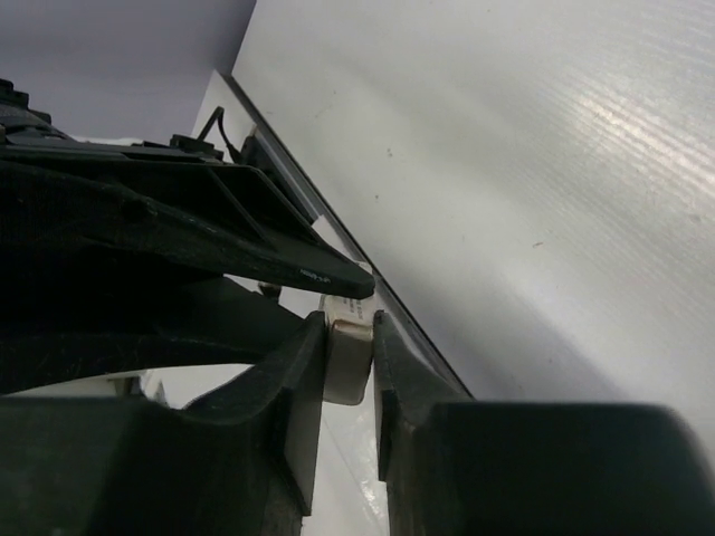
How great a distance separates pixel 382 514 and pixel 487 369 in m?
0.24

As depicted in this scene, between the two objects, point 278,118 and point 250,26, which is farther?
point 250,26

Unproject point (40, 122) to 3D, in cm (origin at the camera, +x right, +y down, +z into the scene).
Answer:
(-13.6, -5.9, 18.0)

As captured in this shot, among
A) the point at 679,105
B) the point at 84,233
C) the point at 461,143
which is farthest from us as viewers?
the point at 461,143

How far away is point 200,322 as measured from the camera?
159 mm

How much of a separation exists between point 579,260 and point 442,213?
0.363 ft

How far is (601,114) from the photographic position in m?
0.25

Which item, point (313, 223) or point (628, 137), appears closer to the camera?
point (628, 137)

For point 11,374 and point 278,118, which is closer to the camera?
point 11,374

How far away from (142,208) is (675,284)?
24.4 cm

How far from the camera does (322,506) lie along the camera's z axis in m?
0.43

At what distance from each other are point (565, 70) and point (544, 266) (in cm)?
12.2

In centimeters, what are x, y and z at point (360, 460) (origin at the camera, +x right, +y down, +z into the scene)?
(-0.6, 17.4, 38.7)

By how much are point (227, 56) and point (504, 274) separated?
59.6 centimetres

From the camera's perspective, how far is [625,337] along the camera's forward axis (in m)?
0.24

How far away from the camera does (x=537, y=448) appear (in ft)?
0.10

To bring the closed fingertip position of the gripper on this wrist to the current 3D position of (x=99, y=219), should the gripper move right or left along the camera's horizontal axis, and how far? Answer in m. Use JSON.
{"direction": "left", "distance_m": 0.074}

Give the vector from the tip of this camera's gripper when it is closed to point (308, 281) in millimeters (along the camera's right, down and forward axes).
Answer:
(-14, -13, 3)

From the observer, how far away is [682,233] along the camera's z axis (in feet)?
0.72

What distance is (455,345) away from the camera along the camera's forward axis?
1.054 ft

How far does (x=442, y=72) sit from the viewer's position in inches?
13.59

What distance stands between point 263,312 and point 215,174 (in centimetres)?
5.9

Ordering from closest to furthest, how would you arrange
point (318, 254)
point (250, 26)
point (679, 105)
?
1. point (318, 254)
2. point (679, 105)
3. point (250, 26)

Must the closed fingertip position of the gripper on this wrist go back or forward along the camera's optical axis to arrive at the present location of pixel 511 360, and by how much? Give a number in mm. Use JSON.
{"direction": "forward", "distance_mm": 138}

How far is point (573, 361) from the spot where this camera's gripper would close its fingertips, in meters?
0.17

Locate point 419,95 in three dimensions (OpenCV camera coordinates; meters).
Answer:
(0.043, -0.141, 0.363)

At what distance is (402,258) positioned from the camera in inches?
14.44
